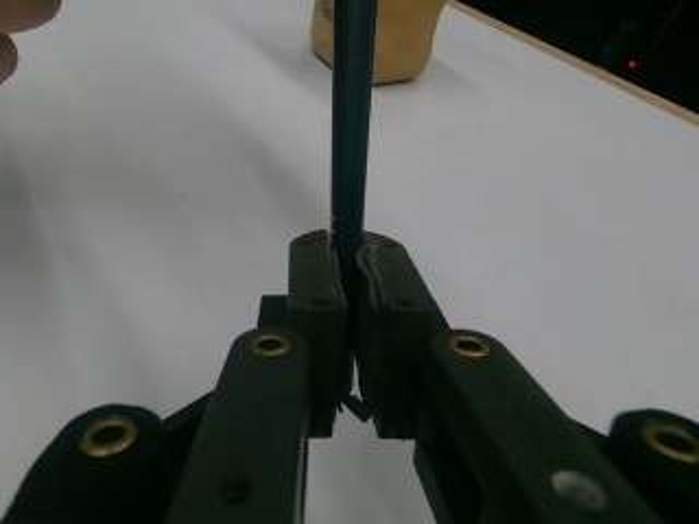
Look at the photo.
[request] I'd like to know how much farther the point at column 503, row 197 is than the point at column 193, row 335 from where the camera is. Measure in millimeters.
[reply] 95 millimetres.
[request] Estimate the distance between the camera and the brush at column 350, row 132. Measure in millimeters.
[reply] 77 millimetres.
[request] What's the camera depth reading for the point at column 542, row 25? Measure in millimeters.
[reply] 1288 millimetres.
